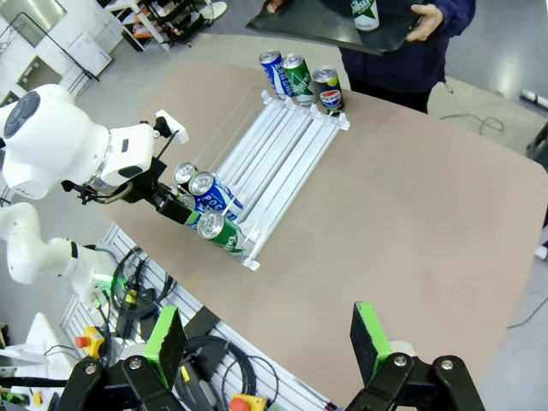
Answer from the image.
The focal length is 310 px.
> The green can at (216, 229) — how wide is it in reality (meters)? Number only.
0.046
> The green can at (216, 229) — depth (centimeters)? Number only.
51.2
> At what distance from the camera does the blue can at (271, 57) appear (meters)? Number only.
0.649
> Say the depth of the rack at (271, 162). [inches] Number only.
27.2
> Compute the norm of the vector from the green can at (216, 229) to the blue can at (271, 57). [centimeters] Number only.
41.3
